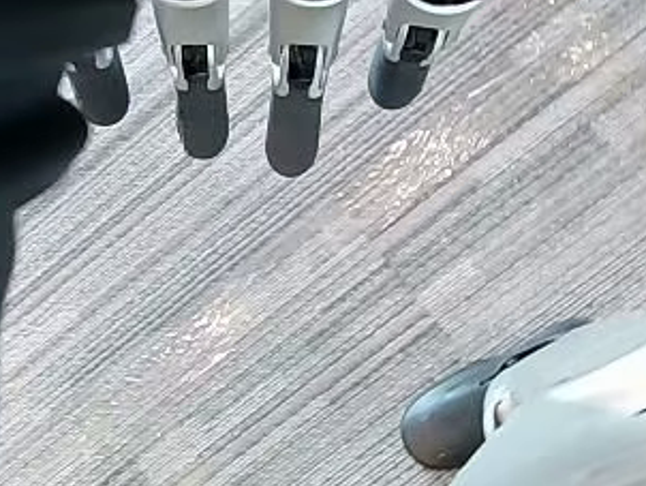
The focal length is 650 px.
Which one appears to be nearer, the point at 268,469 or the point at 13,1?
the point at 13,1

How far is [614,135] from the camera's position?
0.559 metres

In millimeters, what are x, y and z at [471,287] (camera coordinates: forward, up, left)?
(563, -35, -120)

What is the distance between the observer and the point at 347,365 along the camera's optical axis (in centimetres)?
57.5

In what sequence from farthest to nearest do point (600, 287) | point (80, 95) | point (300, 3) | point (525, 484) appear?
point (600, 287)
point (525, 484)
point (80, 95)
point (300, 3)

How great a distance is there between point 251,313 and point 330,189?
0.132 m

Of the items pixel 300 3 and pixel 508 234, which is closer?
pixel 300 3

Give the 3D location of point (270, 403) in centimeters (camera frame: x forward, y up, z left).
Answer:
(58.4, -13.9, 4.9)

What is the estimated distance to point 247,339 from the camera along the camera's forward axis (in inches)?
23.21

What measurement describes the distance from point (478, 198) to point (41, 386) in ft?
1.465

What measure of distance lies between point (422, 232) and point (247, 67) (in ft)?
0.730

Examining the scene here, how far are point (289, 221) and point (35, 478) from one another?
1.144 feet

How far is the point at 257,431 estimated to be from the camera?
1.921 ft

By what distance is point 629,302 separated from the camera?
549mm

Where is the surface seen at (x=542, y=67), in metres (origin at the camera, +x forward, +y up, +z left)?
(0.571, 0.152, -0.185)

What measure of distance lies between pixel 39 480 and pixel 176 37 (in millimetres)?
608

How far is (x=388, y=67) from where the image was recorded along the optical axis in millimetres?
158

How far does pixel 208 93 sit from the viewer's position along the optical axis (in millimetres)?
160

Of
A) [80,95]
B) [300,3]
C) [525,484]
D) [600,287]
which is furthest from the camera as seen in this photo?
[600,287]

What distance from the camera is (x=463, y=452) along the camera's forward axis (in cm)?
52.6

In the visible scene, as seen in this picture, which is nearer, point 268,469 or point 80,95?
point 80,95

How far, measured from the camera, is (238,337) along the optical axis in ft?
1.938

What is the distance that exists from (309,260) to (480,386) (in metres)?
0.171
